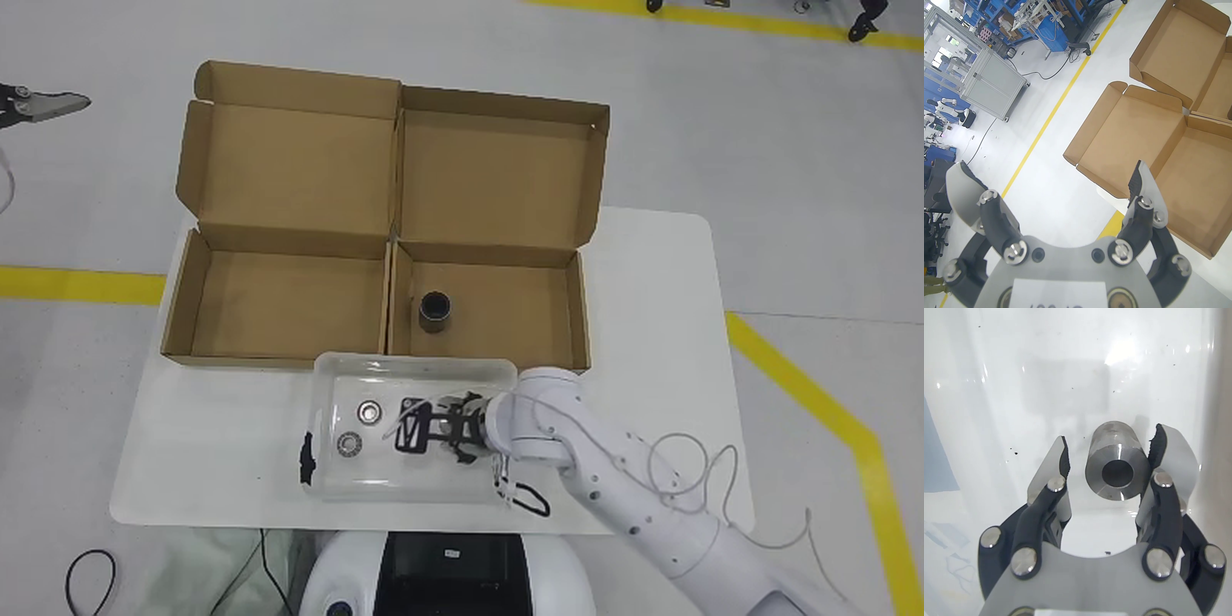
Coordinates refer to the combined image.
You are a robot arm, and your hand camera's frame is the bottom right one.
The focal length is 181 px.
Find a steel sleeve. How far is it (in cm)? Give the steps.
Position in the image: (1116, 465)
Edges: (1088, 455), (1150, 467)
Size in pixels = √((1150 - 1088)² + (467 - 455)²) = 63 px
True size ≈ 3.5 cm
Depth = focal length × true size / size in pixels = 181 × 3.5 / 63 = 10.1 cm
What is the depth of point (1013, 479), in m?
0.16
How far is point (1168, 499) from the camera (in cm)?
7.7
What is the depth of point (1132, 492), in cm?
10.2
